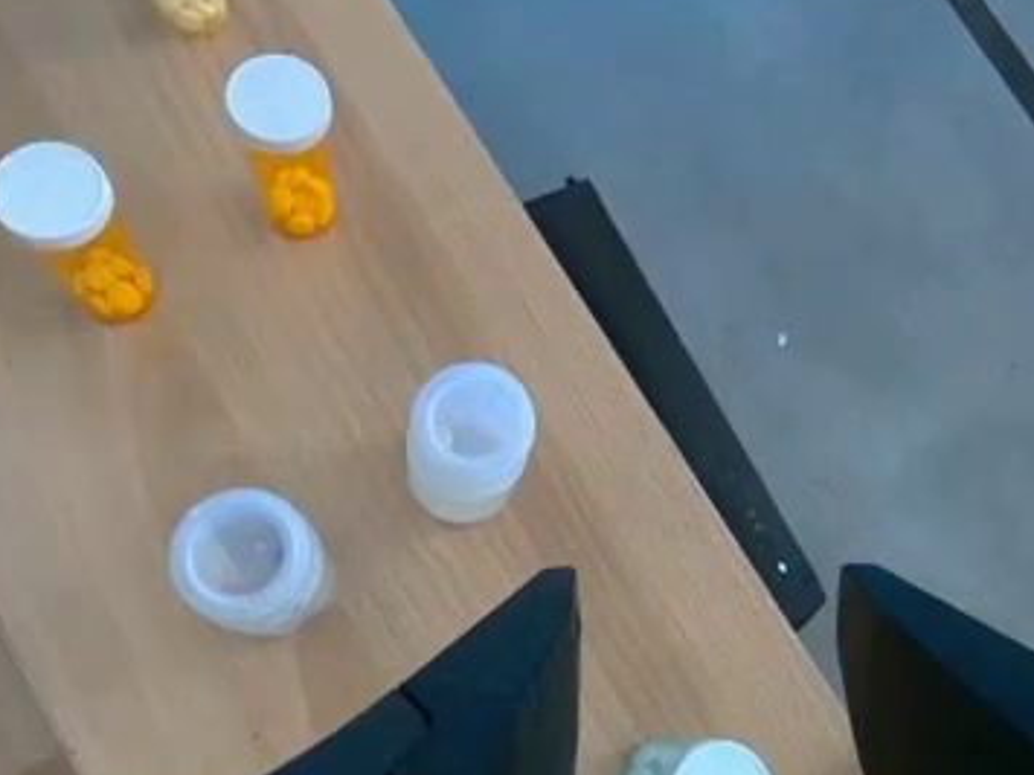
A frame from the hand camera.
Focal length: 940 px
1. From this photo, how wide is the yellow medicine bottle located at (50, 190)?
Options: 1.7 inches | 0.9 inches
0.9 inches
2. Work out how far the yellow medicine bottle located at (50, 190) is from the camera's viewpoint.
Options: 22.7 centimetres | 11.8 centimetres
22.7 centimetres
